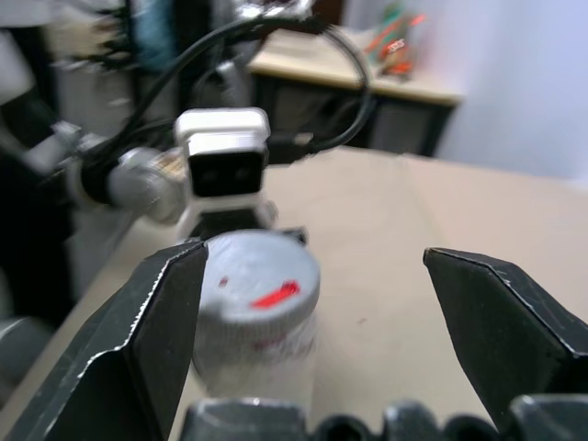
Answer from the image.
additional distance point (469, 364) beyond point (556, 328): 2 cm
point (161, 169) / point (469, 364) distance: 28 cm
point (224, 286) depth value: 13 cm
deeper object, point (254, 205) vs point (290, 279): Point (254, 205)
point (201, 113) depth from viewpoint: 20 cm
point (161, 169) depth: 31 cm
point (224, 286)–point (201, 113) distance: 12 cm
